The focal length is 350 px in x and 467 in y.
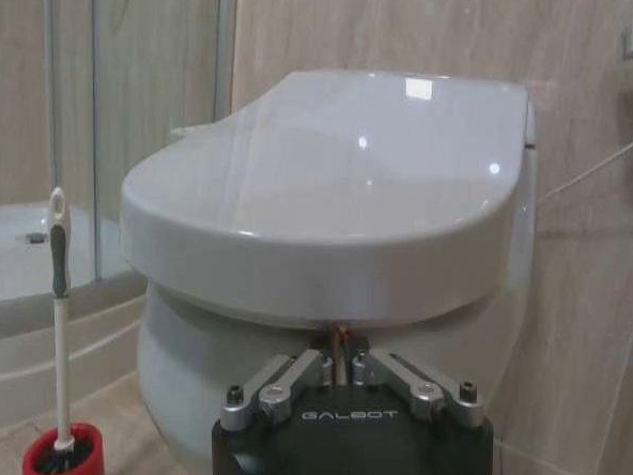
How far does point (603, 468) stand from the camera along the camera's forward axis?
63.9 centimetres

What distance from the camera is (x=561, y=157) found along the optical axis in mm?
683

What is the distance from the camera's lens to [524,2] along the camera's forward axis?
70.1cm

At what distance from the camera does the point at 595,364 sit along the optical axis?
2.113ft

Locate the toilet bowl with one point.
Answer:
(189, 354)

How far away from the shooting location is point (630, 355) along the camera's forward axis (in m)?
0.619

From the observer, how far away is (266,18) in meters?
0.937

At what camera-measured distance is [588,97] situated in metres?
0.662

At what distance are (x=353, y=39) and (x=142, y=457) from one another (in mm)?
787

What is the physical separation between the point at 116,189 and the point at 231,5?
0.486 meters

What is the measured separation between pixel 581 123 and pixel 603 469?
503 mm

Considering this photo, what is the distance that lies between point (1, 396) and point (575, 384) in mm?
1077

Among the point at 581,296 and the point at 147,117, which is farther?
the point at 147,117

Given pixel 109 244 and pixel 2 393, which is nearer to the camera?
pixel 2 393

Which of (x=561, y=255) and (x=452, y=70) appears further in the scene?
(x=452, y=70)

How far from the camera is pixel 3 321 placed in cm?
66.0

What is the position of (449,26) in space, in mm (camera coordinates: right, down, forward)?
(297, -352, 762)

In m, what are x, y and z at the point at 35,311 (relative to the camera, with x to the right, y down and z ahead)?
(-0.556, 0.111, 0.698)
